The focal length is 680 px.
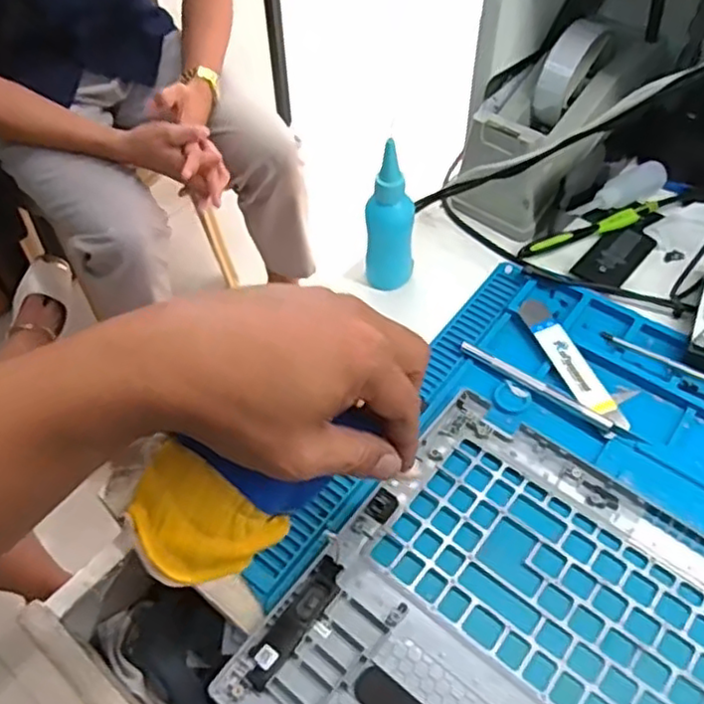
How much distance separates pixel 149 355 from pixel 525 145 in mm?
341

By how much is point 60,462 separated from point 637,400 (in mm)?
358

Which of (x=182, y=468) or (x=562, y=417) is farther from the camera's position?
(x=562, y=417)

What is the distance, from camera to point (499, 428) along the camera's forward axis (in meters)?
0.44

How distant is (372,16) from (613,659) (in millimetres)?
2383

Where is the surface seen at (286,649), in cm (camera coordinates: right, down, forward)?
(-3.4, 15.7, 35.7)

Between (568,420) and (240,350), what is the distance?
0.832 feet

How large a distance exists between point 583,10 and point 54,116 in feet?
2.14

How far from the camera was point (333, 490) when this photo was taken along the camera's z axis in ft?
1.37

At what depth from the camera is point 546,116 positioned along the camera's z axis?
0.54m

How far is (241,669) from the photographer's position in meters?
0.35

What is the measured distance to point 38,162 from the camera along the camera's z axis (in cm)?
90.9

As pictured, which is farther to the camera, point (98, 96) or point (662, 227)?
point (98, 96)

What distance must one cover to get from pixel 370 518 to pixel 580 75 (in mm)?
381

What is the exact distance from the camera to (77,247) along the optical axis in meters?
0.89

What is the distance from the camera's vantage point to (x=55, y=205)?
923 millimetres

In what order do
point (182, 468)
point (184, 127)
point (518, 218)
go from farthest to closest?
point (184, 127) > point (518, 218) > point (182, 468)

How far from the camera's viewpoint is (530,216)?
536mm

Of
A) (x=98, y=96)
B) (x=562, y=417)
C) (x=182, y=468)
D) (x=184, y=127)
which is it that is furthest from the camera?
(x=98, y=96)

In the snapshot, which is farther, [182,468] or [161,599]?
[161,599]

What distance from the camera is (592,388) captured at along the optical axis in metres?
0.45

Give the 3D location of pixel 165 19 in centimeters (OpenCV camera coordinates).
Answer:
(-30.2, -53.9, 109.7)

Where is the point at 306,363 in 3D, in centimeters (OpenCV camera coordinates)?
(-1.9, 0.5, 28.7)
